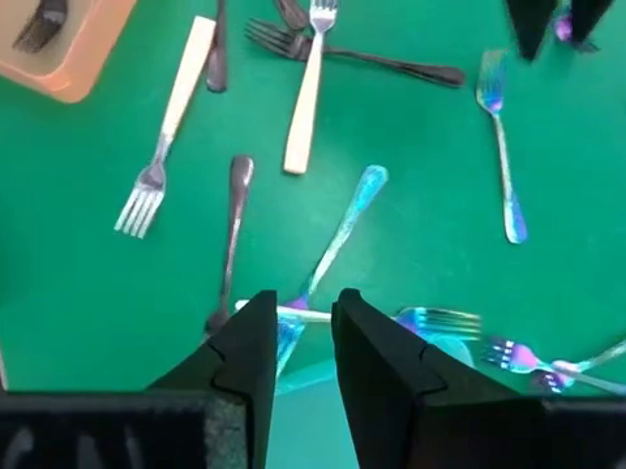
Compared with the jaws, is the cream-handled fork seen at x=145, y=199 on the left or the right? left
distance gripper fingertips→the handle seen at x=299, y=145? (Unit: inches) 11.1 in
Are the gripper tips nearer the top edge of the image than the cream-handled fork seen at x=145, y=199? no
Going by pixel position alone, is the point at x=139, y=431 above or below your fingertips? below
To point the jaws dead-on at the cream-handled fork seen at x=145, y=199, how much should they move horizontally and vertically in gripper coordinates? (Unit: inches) left: 4.4 in / down: 1.6 in
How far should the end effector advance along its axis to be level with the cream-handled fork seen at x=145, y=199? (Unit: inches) 10.0 in
